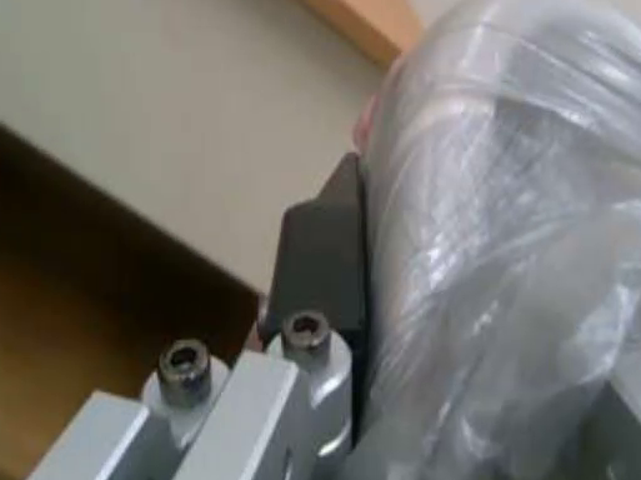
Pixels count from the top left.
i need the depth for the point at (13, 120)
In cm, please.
~37.8 centimeters

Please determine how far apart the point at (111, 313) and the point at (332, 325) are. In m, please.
~0.602 meters

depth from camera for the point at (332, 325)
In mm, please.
~107 millimeters

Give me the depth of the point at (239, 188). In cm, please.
~39.9 centimeters

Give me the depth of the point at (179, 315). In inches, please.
~28.5 inches

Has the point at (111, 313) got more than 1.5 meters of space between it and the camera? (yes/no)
no

